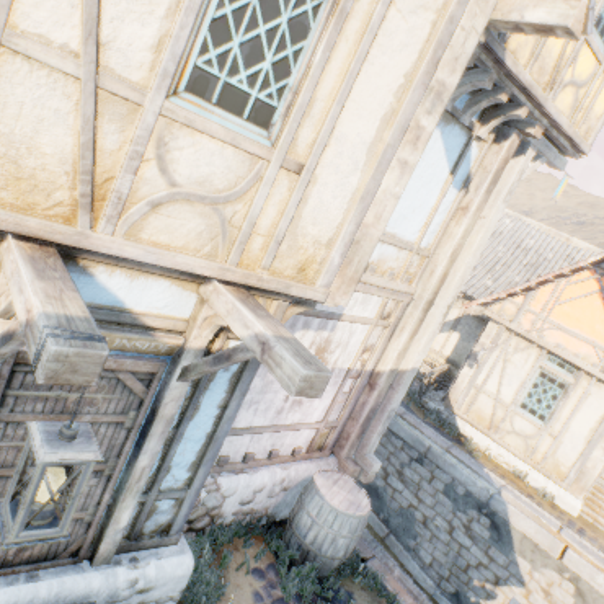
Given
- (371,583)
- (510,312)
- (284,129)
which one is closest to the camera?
(284,129)

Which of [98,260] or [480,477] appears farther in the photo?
[480,477]

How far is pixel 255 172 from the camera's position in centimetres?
384

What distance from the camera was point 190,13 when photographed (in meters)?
3.04

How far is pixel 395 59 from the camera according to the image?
13.3ft

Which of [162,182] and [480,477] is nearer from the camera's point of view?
[162,182]

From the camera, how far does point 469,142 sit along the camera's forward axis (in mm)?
6914

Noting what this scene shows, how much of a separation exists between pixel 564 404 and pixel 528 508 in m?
2.92

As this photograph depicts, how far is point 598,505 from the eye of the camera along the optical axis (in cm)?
1365

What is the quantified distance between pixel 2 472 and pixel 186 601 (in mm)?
3158

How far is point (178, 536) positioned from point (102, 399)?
213cm

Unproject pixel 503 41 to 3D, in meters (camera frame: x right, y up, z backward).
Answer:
(2.18, 2.82, -5.45)

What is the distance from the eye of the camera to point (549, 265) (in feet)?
55.6

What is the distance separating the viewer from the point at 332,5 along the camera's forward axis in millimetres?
3539

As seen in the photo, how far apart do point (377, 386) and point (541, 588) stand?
747cm

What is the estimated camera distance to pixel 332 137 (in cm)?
406

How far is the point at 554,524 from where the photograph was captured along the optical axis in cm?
1195

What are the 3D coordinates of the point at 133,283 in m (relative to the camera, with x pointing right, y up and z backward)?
(-1.27, 0.15, -3.95)

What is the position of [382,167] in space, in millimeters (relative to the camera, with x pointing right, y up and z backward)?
(704, 1175, -4448)

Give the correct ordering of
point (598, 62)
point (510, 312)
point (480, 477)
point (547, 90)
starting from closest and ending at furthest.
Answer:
point (547, 90) → point (598, 62) → point (480, 477) → point (510, 312)

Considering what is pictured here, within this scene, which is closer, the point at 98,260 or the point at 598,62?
the point at 98,260

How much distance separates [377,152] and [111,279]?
7.81 ft

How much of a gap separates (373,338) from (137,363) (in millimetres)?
4327
